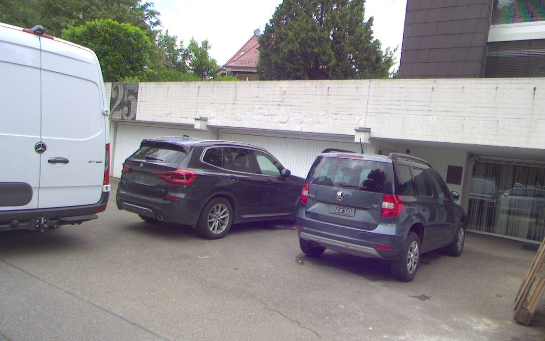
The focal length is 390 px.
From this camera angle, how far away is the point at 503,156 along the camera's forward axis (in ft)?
32.2

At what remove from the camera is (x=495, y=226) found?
9.97m

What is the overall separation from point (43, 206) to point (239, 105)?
718cm

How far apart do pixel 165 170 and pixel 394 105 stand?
5297 millimetres

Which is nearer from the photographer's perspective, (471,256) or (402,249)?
(402,249)

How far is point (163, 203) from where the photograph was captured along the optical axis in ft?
20.2

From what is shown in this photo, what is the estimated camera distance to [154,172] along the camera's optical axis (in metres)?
6.47

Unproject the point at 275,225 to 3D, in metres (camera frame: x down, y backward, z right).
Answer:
(1.19, -8.88, 0.09)

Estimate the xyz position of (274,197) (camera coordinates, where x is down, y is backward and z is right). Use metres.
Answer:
(0.52, -7.92, 0.05)

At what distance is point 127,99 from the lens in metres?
14.7

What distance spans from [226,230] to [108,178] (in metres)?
2.07

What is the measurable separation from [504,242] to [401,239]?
19.7 ft

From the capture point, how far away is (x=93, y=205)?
554cm

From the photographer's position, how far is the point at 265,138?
38.5 ft

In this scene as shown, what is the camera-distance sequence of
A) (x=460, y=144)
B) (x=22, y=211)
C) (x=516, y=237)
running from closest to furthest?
(x=22, y=211)
(x=460, y=144)
(x=516, y=237)

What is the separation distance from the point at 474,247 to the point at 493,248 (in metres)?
0.48

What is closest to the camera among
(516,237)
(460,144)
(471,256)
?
(471,256)

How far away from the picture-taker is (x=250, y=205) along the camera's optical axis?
733cm

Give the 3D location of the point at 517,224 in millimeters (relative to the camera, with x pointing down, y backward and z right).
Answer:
(1360, -9734, 6421)

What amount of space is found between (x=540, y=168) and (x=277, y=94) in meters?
7.07

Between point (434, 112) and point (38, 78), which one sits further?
point (434, 112)

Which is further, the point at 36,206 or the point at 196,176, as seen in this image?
the point at 196,176

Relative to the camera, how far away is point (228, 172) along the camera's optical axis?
698 cm
